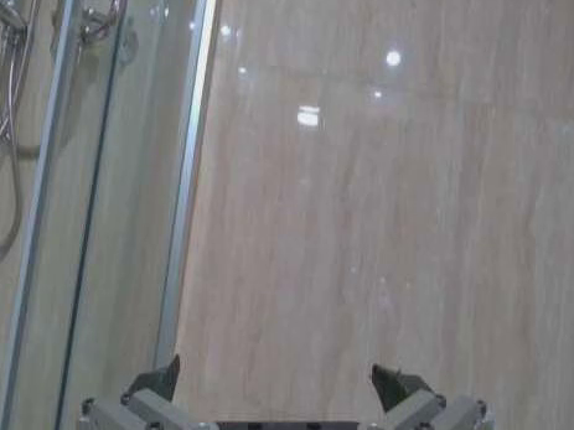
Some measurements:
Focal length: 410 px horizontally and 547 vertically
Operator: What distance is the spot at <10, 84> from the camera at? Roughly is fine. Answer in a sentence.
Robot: Seen from the camera, the spot at <10, 84> lies at a depth of 38 inches.
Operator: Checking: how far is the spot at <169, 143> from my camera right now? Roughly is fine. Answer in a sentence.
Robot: The estimated depth of the spot at <169, 143> from the camera is 33 inches.
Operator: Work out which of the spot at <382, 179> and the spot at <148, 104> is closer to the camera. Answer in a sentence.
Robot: Looking at the spot at <382, 179> and the spot at <148, 104>, what sits nearer the lens is the spot at <148, 104>.
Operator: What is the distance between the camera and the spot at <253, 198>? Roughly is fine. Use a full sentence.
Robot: The distance from the camera to the spot at <253, 198> comes out to 36 inches.
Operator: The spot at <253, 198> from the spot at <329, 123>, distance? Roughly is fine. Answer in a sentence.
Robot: The Euclidean distance from the spot at <253, 198> to the spot at <329, 123> measures 9 inches.
